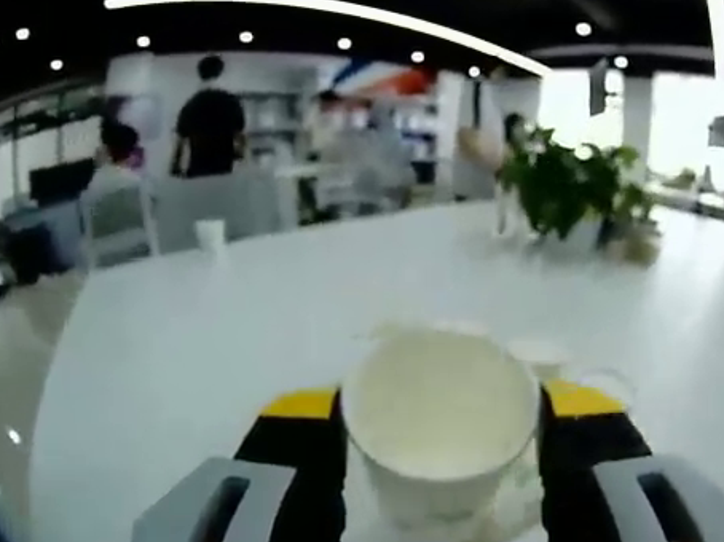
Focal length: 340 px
point (x=616, y=388) distance from viewpoint (millimetres) = 195
more distant: point (x=697, y=102) or point (x=299, y=300) = point (x=697, y=102)
point (x=251, y=367) or point (x=566, y=99) farther away = point (x=566, y=99)
distance from camera to point (x=241, y=428) (millimetres) = 302
measured depth of point (x=217, y=53) (millimetres) = 3774
3D dist point (x=217, y=53) to point (x=566, y=99) (millimetres) = 5780
